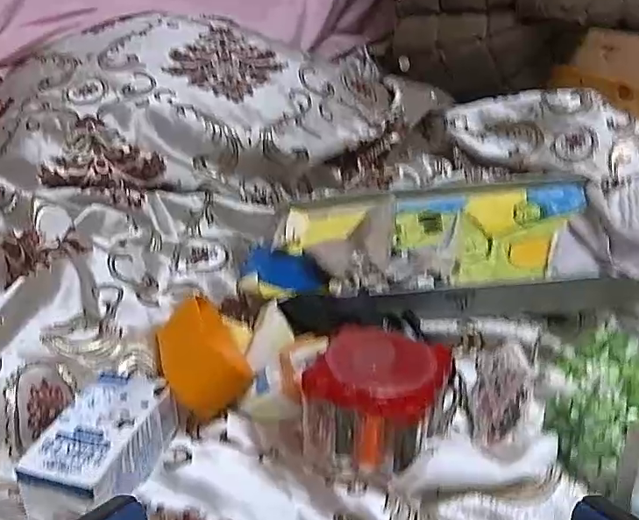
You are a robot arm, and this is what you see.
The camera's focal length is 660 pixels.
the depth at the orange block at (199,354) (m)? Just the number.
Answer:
0.418
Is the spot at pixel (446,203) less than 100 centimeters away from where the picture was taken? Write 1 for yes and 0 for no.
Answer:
1
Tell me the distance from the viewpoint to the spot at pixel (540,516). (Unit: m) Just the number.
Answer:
0.346
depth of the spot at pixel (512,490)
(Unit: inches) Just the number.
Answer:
14.4
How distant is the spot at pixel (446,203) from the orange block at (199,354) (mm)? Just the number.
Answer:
434
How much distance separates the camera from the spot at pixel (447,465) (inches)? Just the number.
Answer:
14.2
